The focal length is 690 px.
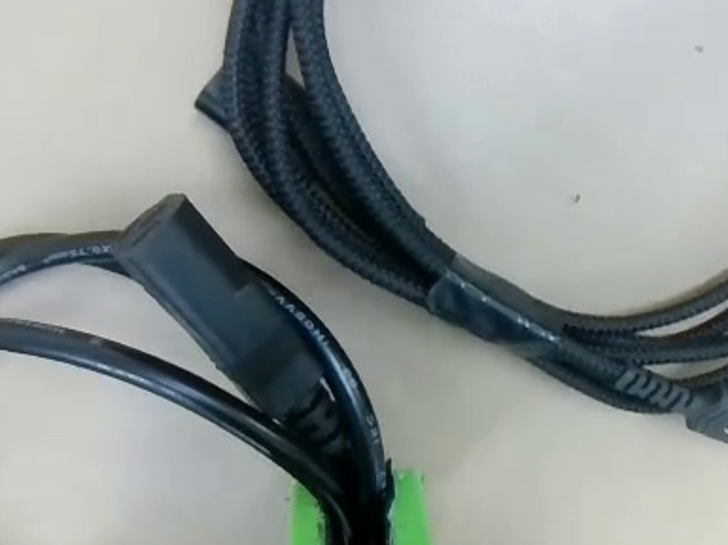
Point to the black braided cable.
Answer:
(596, 354)

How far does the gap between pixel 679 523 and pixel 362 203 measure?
0.412 ft

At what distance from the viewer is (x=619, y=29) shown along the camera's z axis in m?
0.143

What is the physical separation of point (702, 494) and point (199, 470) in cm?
13.8

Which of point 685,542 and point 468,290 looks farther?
point 685,542

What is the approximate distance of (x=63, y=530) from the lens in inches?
7.00

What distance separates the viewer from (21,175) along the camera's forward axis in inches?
6.12

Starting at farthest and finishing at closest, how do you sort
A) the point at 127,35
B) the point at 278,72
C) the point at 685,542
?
the point at 685,542 → the point at 127,35 → the point at 278,72

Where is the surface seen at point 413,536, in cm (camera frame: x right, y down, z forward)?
(0.9, 4.9, 12.2)

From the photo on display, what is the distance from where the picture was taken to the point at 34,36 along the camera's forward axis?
14.8 centimetres

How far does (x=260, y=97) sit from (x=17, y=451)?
121 mm

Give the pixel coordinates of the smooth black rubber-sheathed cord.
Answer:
(50,334)

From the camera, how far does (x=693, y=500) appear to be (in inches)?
6.59

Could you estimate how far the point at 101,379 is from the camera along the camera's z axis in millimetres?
166

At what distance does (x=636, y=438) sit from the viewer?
0.164m

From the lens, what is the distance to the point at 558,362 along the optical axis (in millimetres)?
147

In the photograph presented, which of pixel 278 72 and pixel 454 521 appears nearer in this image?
pixel 278 72

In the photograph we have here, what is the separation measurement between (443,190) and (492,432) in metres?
0.061

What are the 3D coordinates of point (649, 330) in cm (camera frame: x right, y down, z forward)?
(6.6, 1.2, 14.8)
